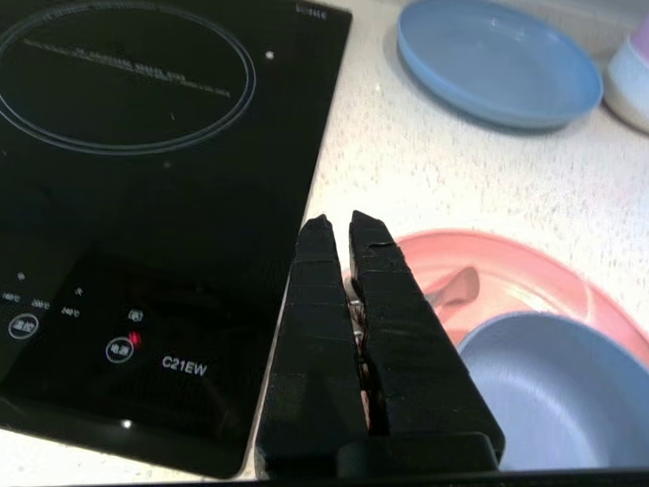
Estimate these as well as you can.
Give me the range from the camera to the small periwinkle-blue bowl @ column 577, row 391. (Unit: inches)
8.4

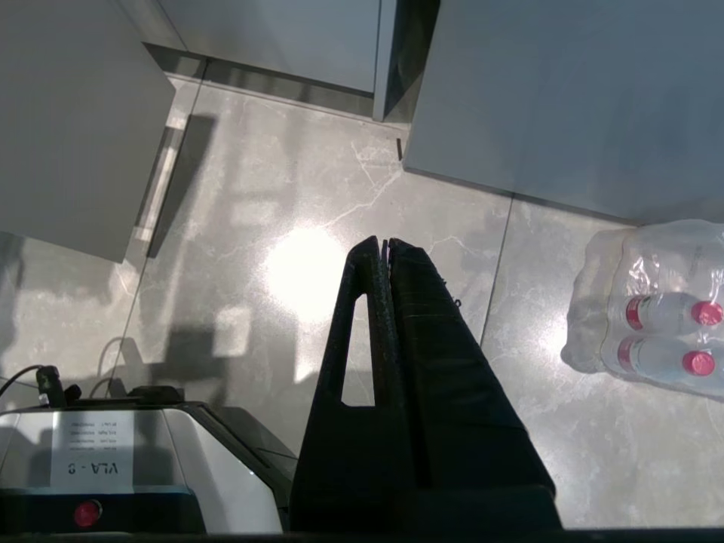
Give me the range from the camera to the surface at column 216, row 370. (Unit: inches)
32.1

